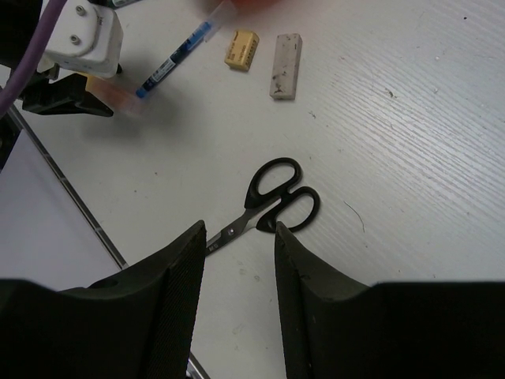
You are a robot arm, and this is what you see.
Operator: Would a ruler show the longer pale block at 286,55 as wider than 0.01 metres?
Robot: Yes
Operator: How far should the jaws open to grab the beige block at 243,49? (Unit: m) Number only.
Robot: 0.025
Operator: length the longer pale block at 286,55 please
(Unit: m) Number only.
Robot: 0.057
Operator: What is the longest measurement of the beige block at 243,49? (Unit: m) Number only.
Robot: 0.035
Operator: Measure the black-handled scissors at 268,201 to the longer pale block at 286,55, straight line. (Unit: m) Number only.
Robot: 0.127
